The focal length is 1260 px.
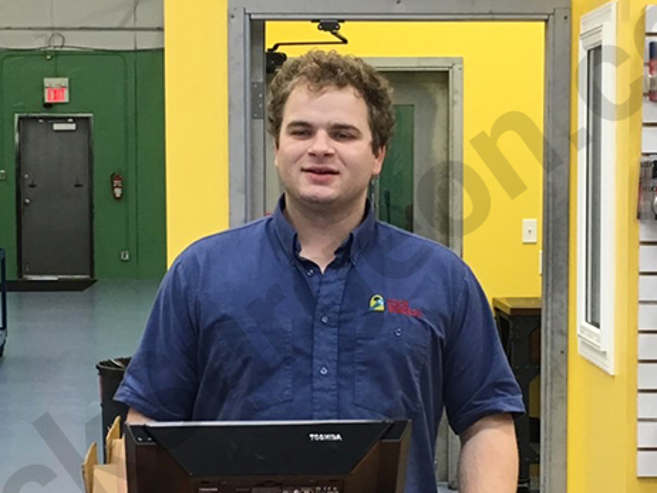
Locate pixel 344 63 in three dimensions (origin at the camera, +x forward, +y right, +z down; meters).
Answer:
(2.41, 0.03, -0.35)

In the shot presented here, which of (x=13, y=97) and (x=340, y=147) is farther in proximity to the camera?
(x=13, y=97)

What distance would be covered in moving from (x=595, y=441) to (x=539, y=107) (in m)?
2.41

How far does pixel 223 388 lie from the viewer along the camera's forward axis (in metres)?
2.50

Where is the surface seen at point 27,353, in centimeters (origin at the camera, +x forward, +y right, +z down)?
(1142, -273, 97)

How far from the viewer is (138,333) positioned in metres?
12.2

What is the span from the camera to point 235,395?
247 cm

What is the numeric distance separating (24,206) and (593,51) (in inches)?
512

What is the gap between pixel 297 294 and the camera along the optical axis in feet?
8.11

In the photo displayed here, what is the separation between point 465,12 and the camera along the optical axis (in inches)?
195

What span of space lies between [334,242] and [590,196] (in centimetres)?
261

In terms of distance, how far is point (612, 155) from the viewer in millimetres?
4535

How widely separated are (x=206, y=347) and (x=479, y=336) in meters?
0.56

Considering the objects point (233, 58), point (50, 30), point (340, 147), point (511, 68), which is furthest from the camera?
point (50, 30)

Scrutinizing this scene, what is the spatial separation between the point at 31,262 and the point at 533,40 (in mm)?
11453

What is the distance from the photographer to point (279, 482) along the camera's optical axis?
182 cm

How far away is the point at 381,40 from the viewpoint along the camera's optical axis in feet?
21.8

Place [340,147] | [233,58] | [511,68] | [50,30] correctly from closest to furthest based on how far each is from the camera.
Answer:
[340,147], [233,58], [511,68], [50,30]

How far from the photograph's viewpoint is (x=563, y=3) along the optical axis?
4995mm

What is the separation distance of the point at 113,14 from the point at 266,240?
14.6 m

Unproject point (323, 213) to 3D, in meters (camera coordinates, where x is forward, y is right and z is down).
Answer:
(2.46, -0.01, -0.06)

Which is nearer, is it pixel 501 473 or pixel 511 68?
pixel 501 473

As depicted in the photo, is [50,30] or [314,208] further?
[50,30]
